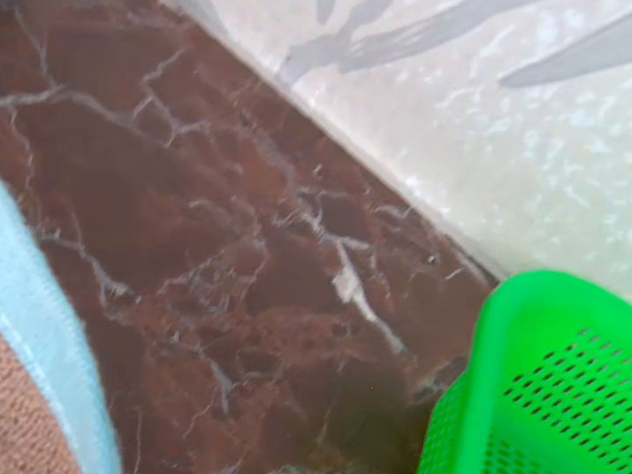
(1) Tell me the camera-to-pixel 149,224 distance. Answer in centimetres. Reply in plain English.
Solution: Approximately 36.4 cm.
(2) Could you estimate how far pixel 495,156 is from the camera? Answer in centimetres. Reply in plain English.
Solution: Estimated at 48.4 cm.
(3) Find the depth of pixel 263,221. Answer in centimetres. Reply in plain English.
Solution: 40.8 cm.
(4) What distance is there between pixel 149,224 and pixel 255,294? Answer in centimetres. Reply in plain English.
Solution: Just about 7.8 cm.
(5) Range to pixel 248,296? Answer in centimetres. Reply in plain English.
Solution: Maybe 37.2 cm.
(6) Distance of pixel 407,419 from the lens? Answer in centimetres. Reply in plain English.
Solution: Depth: 38.1 cm.
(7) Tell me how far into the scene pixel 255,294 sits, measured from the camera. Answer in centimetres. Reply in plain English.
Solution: Depth: 37.5 cm.
